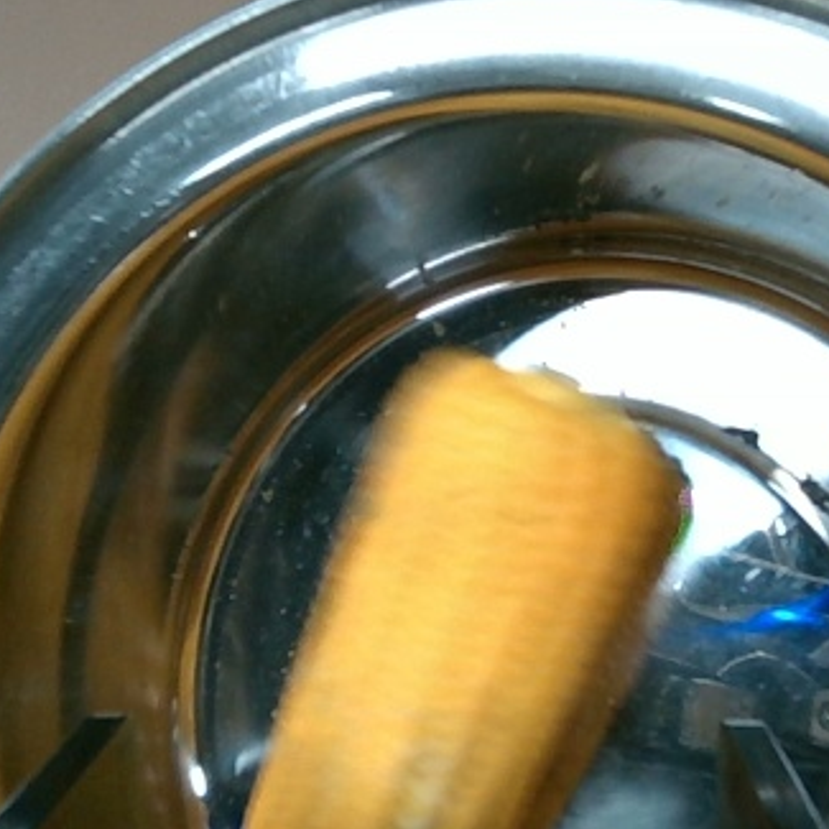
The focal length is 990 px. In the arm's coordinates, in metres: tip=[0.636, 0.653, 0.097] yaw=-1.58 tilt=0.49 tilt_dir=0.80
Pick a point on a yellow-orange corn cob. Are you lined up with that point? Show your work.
Yellow-orange corn cob: at (470, 649)
Where the gripper would land: (436, 745)
Gap right in the picture ≈ 0.012 m
Gap up in the picture ≈ 0.017 m
Picture right, in the arm's axes = (cos(yaw), sin(yaw)) = (cos(-1.58), sin(-1.58)) = (-0.009, -1.000)
Picture up, in the arm's axes = (-sin(yaw), cos(yaw)) = (1.000, -0.009)
Move = gap right × picture right + gap up × picture up = 0.012 × (-0.009, -1.000) + 0.017 × (1.000, -0.009) = (0.017, -0.012) m
Target = tip + move = (0.636, 0.653) + (0.017, -0.012) = (0.653, 0.641) m
Length of the move = √(0.017² + (-0.012)²) = 0.021 m
Lined up (within 0.02 m)? 0.021 ≥ 0.02, so no
